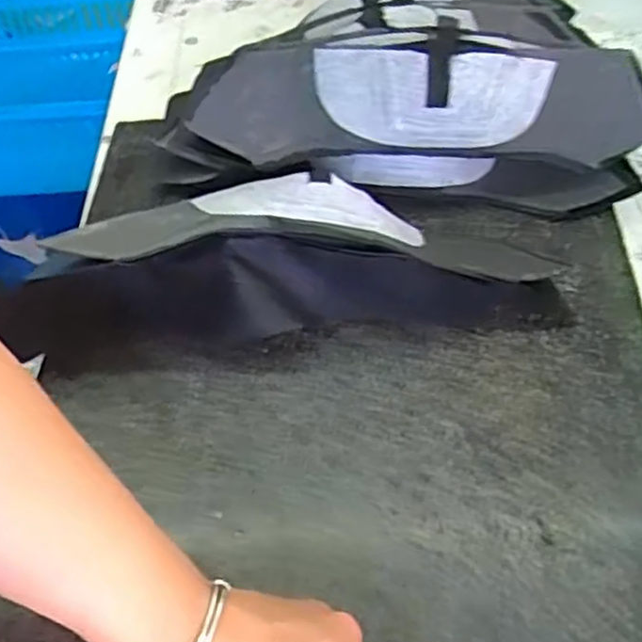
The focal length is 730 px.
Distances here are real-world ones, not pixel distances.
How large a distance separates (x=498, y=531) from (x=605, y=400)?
0.338 ft

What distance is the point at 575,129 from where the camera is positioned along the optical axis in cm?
47.6

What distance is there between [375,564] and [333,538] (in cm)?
2.6

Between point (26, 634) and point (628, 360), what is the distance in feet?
1.23

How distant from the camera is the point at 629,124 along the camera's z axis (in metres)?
0.48

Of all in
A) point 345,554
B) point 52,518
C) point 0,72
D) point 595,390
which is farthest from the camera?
point 0,72

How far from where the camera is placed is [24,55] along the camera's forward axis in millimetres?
1060

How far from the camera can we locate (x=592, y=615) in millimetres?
380

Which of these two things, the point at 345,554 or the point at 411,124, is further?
the point at 411,124

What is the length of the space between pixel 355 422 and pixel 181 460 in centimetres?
10.6

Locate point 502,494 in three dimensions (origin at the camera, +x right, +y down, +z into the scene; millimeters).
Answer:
(99, 95, 413)

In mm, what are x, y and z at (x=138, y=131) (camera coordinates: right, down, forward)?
(-149, -155, 580)

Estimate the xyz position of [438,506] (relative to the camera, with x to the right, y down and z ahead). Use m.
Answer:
(0.064, 0.102, 0.411)

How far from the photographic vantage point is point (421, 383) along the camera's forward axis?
44.9 cm

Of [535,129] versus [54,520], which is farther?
[535,129]

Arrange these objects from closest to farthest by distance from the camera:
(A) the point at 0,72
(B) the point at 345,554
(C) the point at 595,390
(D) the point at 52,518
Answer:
1. (D) the point at 52,518
2. (B) the point at 345,554
3. (C) the point at 595,390
4. (A) the point at 0,72

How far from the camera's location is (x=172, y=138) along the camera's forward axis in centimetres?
48.4

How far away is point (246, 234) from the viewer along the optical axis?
41.9cm

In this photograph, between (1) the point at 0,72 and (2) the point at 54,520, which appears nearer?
(2) the point at 54,520

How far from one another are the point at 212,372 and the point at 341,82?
0.650ft

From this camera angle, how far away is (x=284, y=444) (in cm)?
43.4

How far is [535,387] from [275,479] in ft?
0.53

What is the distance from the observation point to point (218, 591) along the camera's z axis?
32.1cm
